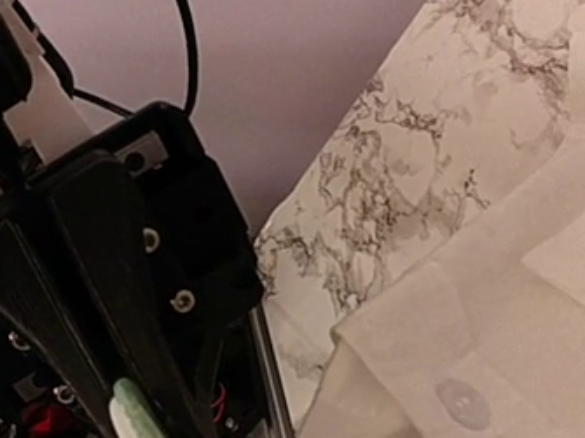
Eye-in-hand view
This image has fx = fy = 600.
> What's the distance from my viewpoint to the spot at column 224, row 302, in inches?
7.3
> How much extra distance from the camera does the spot at column 402, row 100 have compared with the spot at column 105, row 136, in inches?
14.4
> What's the range from the camera to the spot at column 287, row 81, in inches?
26.7
> Which one is more distant from the lens: the spot at column 182, row 278 or the spot at column 323, row 274?
spot at column 323, row 274
> What's the distance to the spot at column 206, row 323 from the camera position, in inches?
6.6
> What is the true 3D distance from the spot at column 224, row 302 to the spot at column 206, row 323, in inches?
0.7
